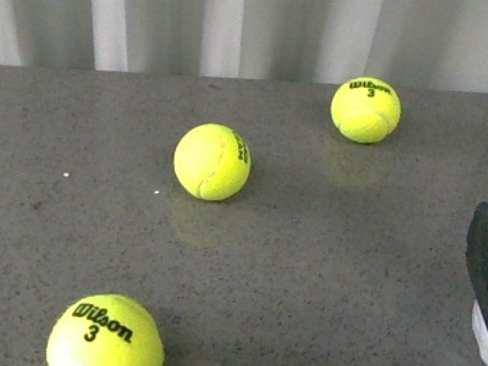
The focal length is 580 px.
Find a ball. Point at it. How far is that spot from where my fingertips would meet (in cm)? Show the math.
Where the fingertips would meet: pixel (224, 226), depth: about 10.2 cm
Ball: pixel (106, 355), depth: about 31.4 cm
Forward = object depth - fingertip depth = 31.4 - 10.2 = 21.2 cm
Right of the fingertips: about -4.6 cm
Down from the fingertips: about 11.6 cm
Distance = sqrt(forward^2 + right^2 + down^2) = sqrt(21.2^2 + (-4.6)^2 + 11.6^2) = 24.6 cm
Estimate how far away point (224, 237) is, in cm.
47.8
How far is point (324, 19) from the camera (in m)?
0.688
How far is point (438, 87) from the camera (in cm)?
73.4
